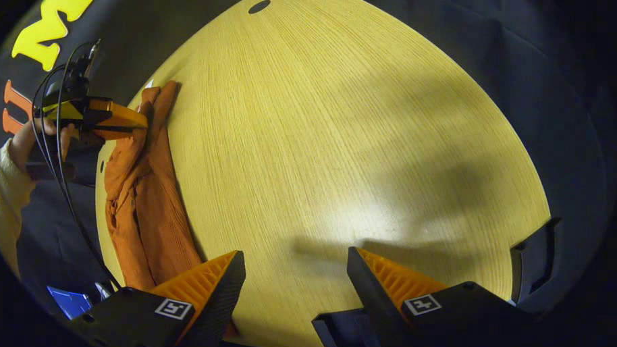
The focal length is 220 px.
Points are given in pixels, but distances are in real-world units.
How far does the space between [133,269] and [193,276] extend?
0.443m

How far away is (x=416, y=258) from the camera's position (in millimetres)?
139

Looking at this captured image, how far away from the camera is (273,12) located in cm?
28.3

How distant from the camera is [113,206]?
1.266 feet

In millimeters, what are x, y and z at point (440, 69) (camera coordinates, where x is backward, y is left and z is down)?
(-150, -123, -104)

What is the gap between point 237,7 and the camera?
0.362 metres

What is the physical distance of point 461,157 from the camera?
13.7 cm

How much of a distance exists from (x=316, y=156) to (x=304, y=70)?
0.116 metres

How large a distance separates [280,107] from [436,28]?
59.4 cm

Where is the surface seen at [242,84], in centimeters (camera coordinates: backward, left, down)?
(-26.1, 8.9, -13.6)

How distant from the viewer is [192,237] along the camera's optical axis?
248 mm

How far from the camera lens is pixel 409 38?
167 mm

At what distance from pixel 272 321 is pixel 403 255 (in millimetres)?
156

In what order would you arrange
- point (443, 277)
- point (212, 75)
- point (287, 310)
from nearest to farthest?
point (443, 277)
point (287, 310)
point (212, 75)

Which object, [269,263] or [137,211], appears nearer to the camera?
[269,263]

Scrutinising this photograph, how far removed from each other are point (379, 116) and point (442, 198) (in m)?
0.092

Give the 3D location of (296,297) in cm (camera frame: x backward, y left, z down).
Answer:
(-17.3, 0.9, 13.2)

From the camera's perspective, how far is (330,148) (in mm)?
187

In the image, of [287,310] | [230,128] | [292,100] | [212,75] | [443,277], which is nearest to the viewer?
[443,277]

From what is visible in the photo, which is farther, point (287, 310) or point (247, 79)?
point (247, 79)

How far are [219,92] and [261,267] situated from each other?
271mm

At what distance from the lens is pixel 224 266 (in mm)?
113
